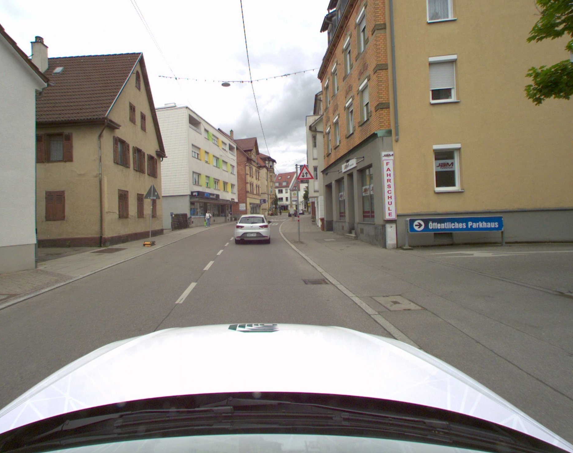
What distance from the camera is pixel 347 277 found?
7087mm

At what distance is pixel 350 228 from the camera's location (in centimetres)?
1593

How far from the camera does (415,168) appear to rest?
1167 cm

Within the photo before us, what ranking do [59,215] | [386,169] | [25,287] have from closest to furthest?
[25,287]
[386,169]
[59,215]

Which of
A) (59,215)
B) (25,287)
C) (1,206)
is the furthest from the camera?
(59,215)

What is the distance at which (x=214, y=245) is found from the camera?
13.9 meters

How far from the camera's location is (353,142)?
14.8 metres

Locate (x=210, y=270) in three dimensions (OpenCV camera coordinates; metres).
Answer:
(-2.06, 1.16, 7.85)

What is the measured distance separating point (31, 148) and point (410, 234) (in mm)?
12601

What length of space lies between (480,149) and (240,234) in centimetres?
981

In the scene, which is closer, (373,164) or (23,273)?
(23,273)

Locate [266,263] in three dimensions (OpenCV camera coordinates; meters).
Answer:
(-0.64, 1.09, 9.06)

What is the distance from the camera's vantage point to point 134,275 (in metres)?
7.38

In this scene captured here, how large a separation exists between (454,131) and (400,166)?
2.21m

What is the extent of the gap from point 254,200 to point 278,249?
157 ft

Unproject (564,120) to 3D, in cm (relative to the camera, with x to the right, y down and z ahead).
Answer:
(952, -369, 1153)

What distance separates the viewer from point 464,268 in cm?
761

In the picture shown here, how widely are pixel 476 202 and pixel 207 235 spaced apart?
15.0 metres

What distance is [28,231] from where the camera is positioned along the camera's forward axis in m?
7.49

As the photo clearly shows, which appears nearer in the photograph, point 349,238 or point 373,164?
point 373,164

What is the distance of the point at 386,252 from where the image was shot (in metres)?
10.5

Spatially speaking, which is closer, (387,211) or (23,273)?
(23,273)

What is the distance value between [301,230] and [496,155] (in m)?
13.2
